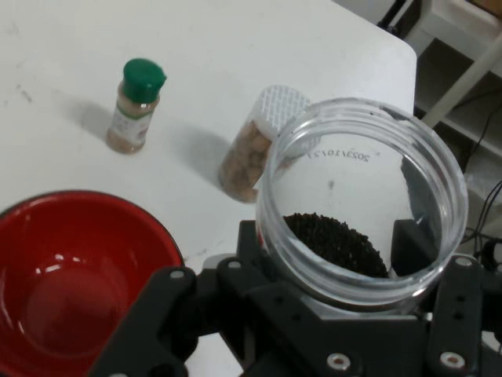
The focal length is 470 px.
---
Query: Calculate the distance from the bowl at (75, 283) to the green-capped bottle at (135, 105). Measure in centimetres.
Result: 16.3 cm
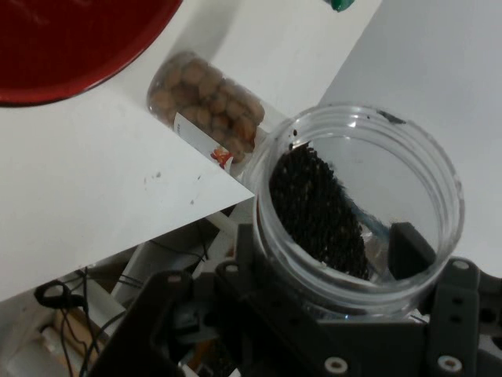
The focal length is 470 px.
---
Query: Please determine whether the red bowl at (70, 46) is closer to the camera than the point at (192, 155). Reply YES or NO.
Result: YES
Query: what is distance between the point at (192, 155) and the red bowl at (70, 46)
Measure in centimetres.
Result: 30.1 cm
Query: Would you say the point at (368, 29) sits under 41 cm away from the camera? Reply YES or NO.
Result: NO
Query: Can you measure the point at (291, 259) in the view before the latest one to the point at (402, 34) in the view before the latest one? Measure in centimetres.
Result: 132.9 cm
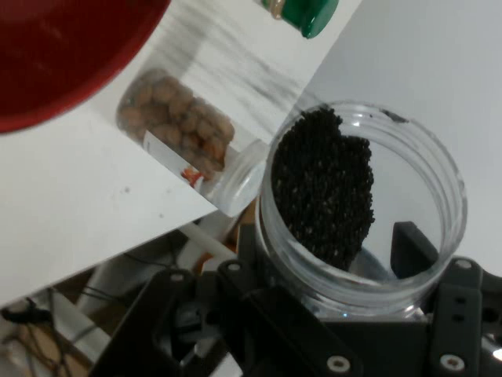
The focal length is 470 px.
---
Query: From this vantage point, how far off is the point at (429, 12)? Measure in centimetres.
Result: 84.9 cm
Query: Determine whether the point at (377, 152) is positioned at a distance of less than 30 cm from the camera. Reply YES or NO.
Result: YES
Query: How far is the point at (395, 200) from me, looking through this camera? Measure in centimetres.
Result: 18.9 cm
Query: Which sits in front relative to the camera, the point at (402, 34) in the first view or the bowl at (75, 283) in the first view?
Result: the bowl at (75, 283) in the first view
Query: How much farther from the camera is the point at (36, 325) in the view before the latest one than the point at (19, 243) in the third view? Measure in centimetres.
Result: 110.9 cm
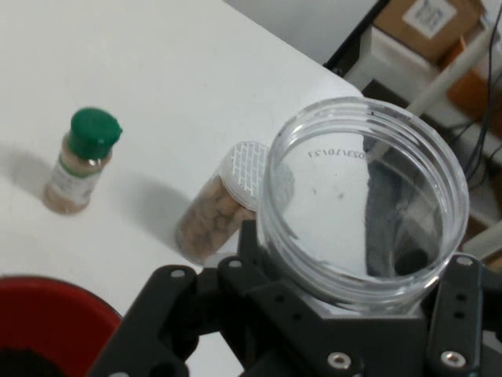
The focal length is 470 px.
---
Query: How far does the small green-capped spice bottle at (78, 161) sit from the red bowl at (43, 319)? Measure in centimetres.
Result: 11.7 cm
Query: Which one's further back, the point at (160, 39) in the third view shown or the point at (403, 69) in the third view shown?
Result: the point at (403, 69) in the third view shown
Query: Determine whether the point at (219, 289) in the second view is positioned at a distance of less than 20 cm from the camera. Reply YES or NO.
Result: YES
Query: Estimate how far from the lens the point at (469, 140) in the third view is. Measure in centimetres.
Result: 93.1 cm
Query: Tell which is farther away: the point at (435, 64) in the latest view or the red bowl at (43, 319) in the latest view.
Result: the point at (435, 64) in the latest view
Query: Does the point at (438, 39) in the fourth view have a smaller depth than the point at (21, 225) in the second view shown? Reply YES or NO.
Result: NO
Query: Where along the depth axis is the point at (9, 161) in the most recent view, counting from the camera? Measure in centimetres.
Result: 41.9 cm
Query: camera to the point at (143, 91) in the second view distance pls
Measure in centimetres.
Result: 37.2 cm
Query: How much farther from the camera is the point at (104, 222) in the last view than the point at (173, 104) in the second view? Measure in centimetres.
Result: 6.4 cm
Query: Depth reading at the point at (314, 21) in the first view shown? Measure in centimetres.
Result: 76.0 cm
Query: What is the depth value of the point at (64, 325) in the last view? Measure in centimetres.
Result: 32.8 cm
